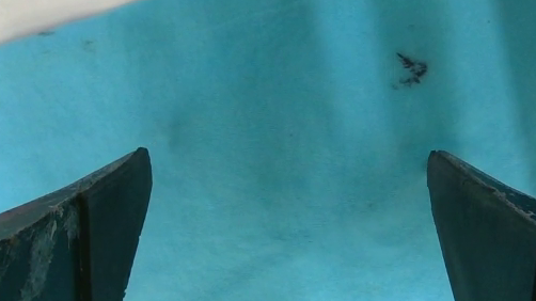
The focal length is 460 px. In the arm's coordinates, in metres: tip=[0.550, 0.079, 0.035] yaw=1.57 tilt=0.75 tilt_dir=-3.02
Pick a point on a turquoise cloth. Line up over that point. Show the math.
Turquoise cloth: at (241, 74)
Where the gripper would land: (291, 152)
Offset right in the picture ≈ -0.017 m
Offset up in the picture ≈ 0.027 m
Picture right, in the arm's axes = (cos(yaw), sin(yaw)) = (cos(1.57), sin(1.57)) = (0.001, 1.000)
Picture up, in the arm's axes = (-sin(yaw), cos(yaw)) = (-1.000, 0.001)
Move = offset right * picture right + offset up * picture up = -0.017 * (0.001, 1.000) + 0.027 * (-1.000, 0.001) = (-0.027, -0.017) m
New position = tip + move = (0.550, 0.079) + (-0.027, -0.017) = (0.523, 0.062) m
Distance to move = sqrt((-0.027)^2 + (-0.017)^2) = 0.032 m
Lined up before the move (within 0.02 m)? 0.032 >= 0.02, so no
